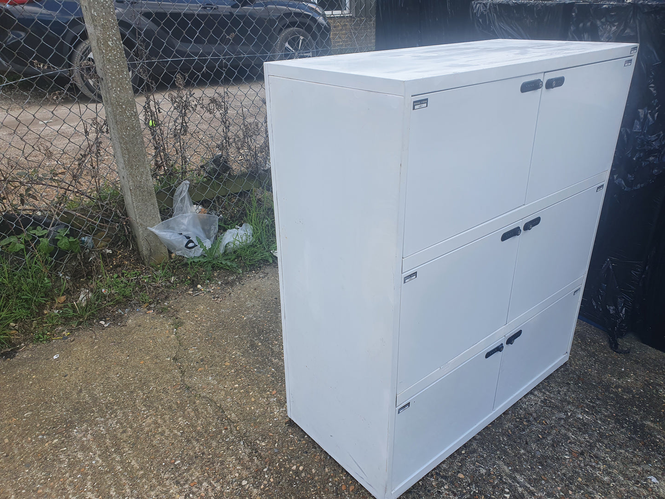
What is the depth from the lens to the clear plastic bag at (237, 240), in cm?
329.1
